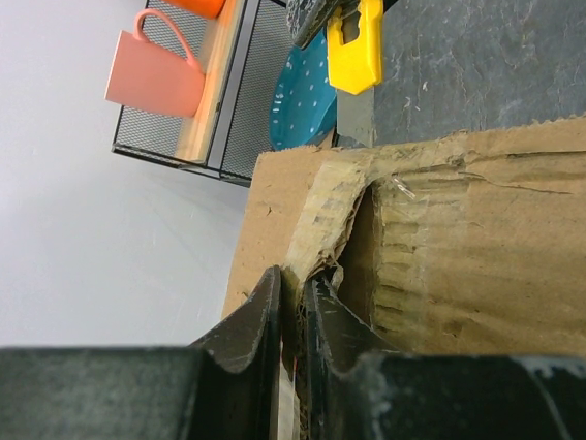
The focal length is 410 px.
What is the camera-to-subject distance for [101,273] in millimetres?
642

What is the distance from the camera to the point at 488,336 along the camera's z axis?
8.9 cm

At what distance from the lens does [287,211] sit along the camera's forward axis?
16.4cm

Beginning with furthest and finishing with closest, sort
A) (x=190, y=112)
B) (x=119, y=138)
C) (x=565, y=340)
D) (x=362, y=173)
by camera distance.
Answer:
(x=119, y=138), (x=190, y=112), (x=362, y=173), (x=565, y=340)

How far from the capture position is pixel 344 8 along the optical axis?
14.6 centimetres

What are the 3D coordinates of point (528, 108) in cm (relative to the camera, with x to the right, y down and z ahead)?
(17.6, -8.3, 29.7)

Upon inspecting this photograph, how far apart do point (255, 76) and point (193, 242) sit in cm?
29.4

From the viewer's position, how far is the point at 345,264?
138 mm

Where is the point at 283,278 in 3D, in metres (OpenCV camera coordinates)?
(-0.003, 0.019, 0.131)

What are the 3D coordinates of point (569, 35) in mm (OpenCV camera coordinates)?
(196, -130, 281)

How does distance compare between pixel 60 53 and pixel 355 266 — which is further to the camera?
pixel 60 53

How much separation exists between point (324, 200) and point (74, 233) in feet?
1.940

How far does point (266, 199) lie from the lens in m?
0.185

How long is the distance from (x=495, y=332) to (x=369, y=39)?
0.100 m

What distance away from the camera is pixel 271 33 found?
0.679 meters

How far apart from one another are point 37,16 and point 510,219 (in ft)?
2.281

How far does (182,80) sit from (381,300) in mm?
450

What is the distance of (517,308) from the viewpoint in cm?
8.5

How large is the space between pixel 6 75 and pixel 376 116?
510 millimetres

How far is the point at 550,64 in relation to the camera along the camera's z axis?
0.949 ft

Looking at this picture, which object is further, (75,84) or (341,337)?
(75,84)

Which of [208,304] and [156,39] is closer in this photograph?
[156,39]

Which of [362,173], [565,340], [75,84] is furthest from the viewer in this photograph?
[75,84]
